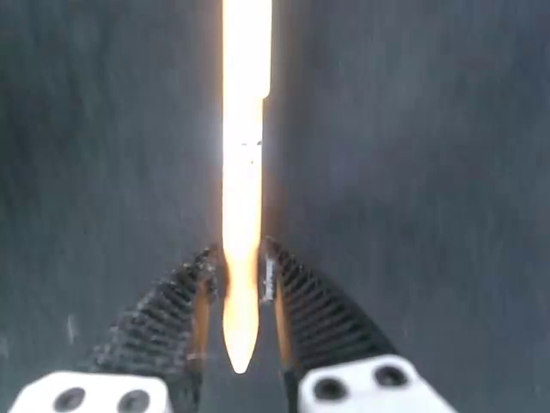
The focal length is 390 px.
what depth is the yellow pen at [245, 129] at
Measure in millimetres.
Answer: About 123 millimetres.
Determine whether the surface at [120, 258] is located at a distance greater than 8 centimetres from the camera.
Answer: Yes.
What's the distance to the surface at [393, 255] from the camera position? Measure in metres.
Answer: About 0.165 metres.
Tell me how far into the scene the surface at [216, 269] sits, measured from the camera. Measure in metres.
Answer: About 0.120 metres.
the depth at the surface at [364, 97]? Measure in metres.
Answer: About 0.146 metres.
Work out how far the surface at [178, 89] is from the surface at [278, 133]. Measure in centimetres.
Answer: About 3.9 centimetres.
